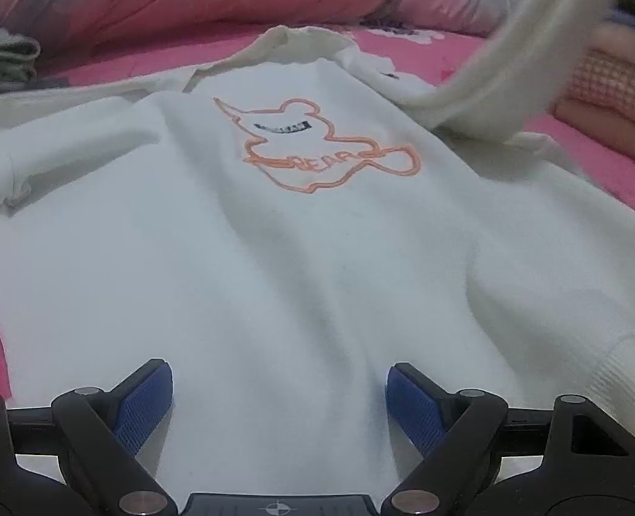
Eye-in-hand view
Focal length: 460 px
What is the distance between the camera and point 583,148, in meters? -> About 0.442 meters
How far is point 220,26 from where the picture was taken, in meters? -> About 0.605 meters
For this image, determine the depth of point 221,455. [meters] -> About 0.139 meters
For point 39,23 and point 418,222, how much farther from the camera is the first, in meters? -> About 0.175 meters
